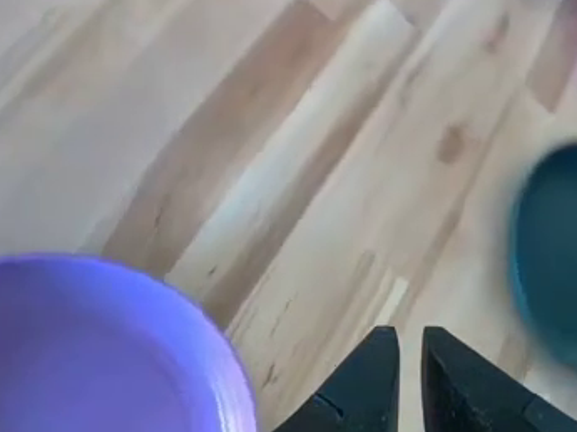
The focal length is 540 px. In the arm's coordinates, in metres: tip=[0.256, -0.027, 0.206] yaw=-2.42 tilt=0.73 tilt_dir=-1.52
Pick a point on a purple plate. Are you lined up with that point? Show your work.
Purple plate: at (14, 354)
Spot straight below the gripper: (199, 362)
Offset right in the image ≈ -0.085 m
Offset up in the image ≈ 0.004 m
Image right, in the arm's axes = (cos(yaw), sin(yaw)) = (cos(-2.42), sin(-2.42)) = (-0.751, -0.661)
Image up, in the arm's axes = (-sin(yaw), cos(yaw)) = (0.661, -0.751)
Move = offset right × image right + offset up × image up = -0.085 × (-0.751, -0.661) + 0.004 × (0.661, -0.751) = (0.066, 0.053) m
Goal = tip + move = (0.256, -0.027) + (0.066, 0.053) = (0.322, 0.026) m
Length of the move = √(0.066² + 0.053²) = 0.085 m
Lined up (within 0.02 m)? 0.085 ≥ 0.02, so no
